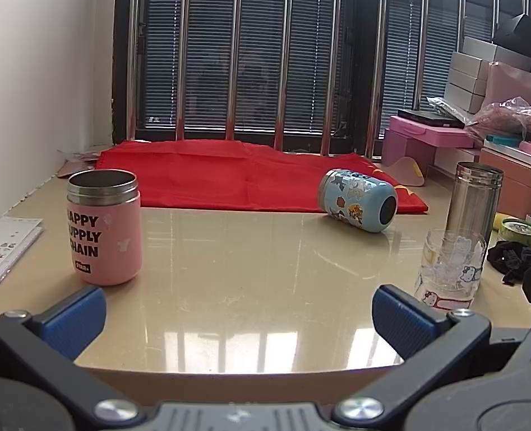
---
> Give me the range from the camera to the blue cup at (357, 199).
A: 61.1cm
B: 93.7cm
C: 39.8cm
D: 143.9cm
A
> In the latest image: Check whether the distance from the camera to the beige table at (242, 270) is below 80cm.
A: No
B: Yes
B
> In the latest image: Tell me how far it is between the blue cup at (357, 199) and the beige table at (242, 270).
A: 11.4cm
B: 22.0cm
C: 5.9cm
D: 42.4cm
B
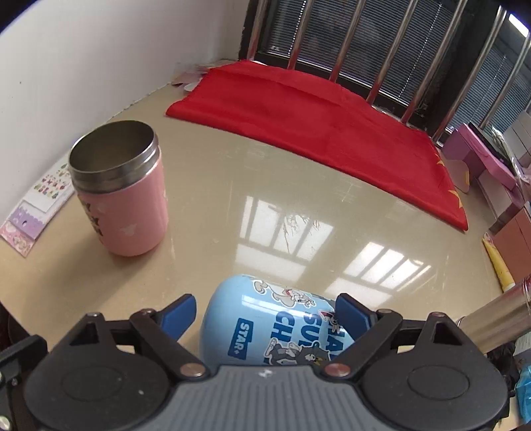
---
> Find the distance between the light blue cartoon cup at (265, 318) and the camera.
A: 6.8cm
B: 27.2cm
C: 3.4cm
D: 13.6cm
D
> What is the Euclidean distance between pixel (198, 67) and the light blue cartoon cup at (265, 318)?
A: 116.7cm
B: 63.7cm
B
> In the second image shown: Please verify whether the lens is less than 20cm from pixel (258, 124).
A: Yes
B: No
B
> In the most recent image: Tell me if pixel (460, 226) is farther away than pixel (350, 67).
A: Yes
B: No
B
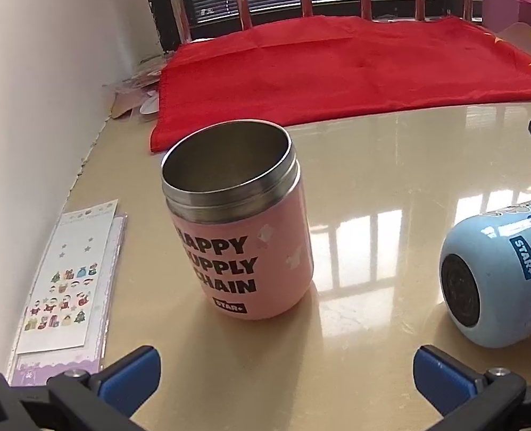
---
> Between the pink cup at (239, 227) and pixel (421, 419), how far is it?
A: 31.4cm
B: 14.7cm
B
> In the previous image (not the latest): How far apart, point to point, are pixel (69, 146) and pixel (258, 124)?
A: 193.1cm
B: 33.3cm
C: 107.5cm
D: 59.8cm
B
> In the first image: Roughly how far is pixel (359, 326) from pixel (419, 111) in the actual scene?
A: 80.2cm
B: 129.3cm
A
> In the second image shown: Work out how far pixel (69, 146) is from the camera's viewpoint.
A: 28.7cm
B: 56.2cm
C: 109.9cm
A
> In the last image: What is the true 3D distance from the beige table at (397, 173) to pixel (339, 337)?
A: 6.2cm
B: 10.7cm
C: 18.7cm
C
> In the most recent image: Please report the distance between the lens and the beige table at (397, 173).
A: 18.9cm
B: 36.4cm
B
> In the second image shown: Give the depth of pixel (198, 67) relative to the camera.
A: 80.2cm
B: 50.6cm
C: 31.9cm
B
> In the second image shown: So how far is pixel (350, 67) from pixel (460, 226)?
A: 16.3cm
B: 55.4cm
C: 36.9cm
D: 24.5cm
B
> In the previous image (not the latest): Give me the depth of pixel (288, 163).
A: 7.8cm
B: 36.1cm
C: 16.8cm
B
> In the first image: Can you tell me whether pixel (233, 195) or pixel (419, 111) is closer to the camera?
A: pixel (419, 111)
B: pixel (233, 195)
B
